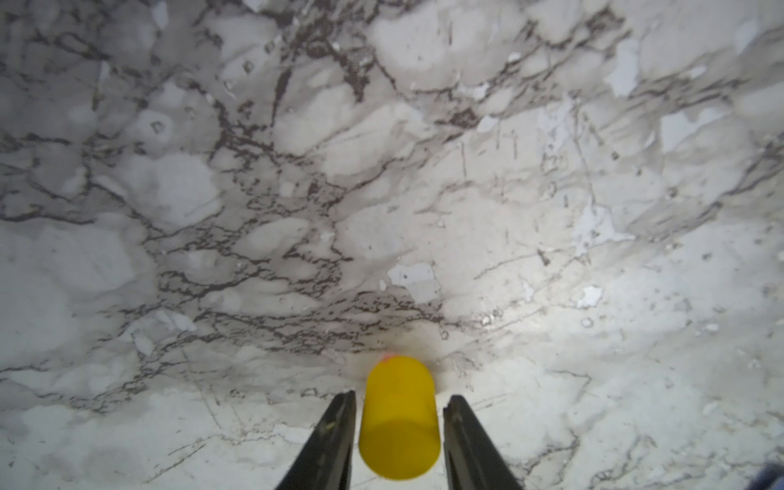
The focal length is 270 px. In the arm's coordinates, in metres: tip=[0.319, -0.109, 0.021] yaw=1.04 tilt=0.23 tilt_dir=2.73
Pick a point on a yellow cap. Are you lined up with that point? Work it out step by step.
Yellow cap: at (398, 431)
Where the gripper would land: (396, 405)
Gap right in the picture ≈ 0.001 m
Gap up in the picture ≈ 0.003 m
Picture right, in the arm's axes = (cos(yaw), sin(yaw)) = (cos(1.04), sin(1.04)) = (0.506, 0.862)
Picture up, in the arm's axes = (-sin(yaw), cos(yaw)) = (-0.862, 0.506)
Move = gap right × picture right + gap up × picture up = 0.001 × (0.506, 0.862) + 0.003 × (-0.862, 0.506) = (-0.002, 0.002) m
New position = tip + move = (0.319, -0.109) + (-0.002, 0.002) = (0.317, -0.107) m
Length of the move = √((-0.002)² + 0.002²) = 0.003 m
Lined up (within 0.02 m)? 0.003 < 0.02, so yes
